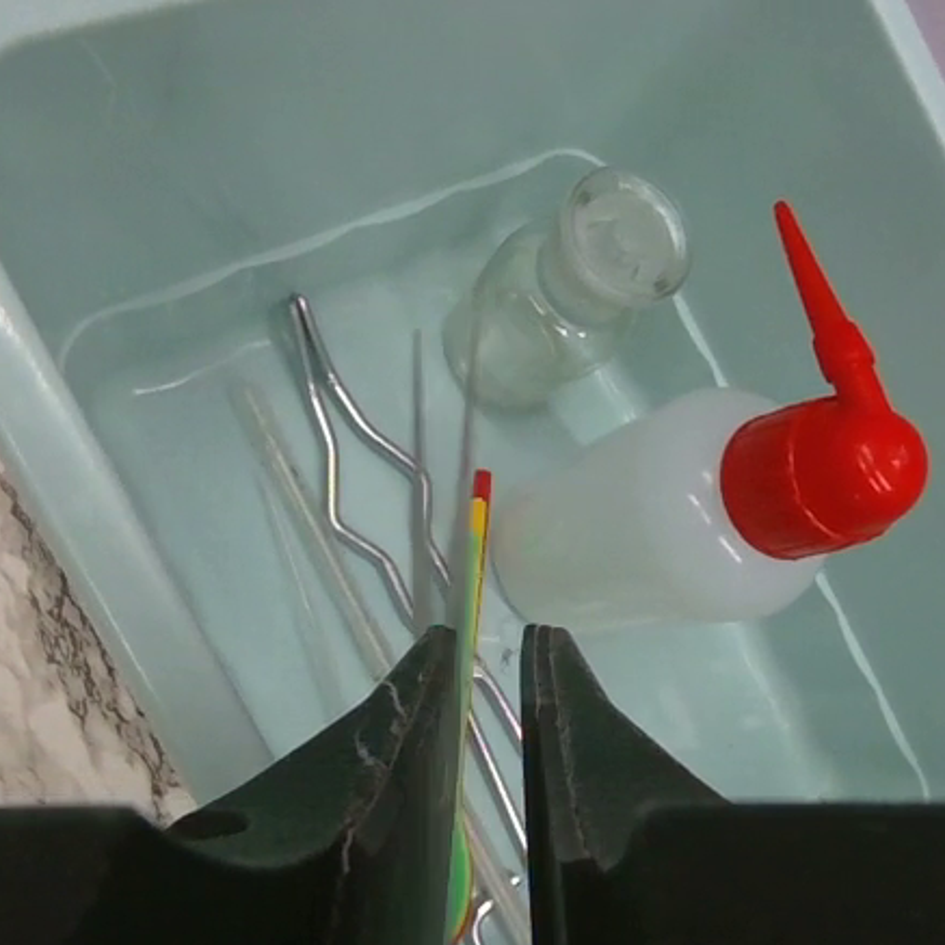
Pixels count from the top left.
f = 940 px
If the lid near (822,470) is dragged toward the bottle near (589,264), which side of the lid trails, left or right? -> Right.
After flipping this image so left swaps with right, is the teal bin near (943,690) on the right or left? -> Left.
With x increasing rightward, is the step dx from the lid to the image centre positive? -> No.
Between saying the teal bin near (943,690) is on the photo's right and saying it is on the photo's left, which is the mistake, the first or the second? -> The second.
